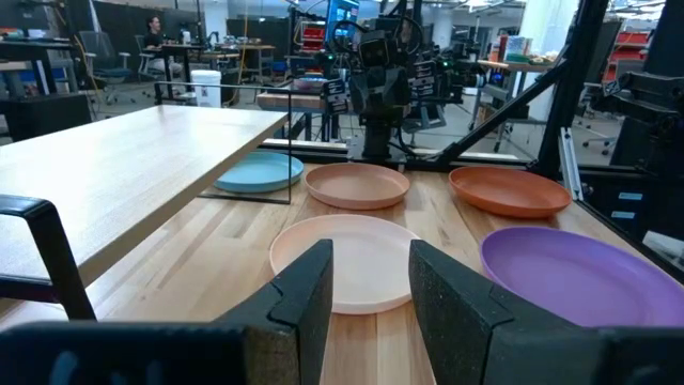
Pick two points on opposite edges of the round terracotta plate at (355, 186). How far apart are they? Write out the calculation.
Physical span ≈ 18.2 cm
Edges: (307, 186), (408, 186)
Span in the image = 408 − 307 = 101 px
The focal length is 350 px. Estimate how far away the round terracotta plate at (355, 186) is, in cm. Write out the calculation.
Depth = focal length × physical span / span in the image = 350 × 18.2 / 101 = 63.1 cm
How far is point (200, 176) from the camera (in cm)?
26.6
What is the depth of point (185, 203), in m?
0.247
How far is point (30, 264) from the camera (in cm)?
16.3
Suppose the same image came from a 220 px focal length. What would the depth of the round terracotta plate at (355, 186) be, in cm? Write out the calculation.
Depth = focal length × physical span / span in the image = 220 × 18.2 / 101 = 39.6 cm
